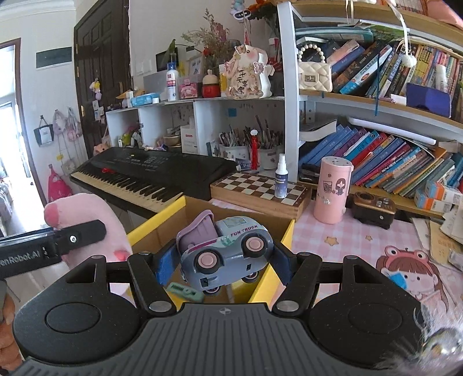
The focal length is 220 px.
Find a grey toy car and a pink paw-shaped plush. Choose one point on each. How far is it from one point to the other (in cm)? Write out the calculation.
Grey toy car: at (227, 251), depth ~ 10.9 cm
Pink paw-shaped plush: at (81, 208), depth ~ 16.3 cm
Difference across the image ~ 13.0 cm
Depth difference = 16.3 - 10.9 = 5.4 cm
Distance = sqrt(difference across the image**2 + depth difference**2) = sqrt(13.0**2 + 5.4**2) = 14.1 cm
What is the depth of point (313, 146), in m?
0.660
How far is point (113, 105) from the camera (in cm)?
146.4
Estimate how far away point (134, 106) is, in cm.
104.2
